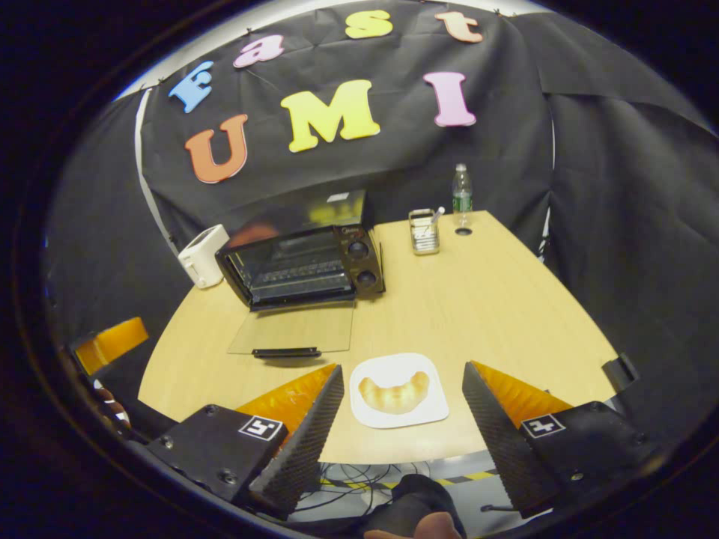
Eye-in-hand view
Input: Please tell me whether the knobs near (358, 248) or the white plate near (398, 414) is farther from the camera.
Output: The knobs, it's more distant.
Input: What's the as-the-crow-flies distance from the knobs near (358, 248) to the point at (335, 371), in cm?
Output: Straight line: 34.7cm.
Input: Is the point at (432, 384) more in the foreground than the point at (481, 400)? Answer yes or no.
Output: No
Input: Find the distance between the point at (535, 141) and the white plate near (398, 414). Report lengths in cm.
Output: It's about 115.3cm.
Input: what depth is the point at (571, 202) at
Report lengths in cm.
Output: Maybe 65.3cm.
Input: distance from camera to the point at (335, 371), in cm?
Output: Its depth is about 13.5cm.
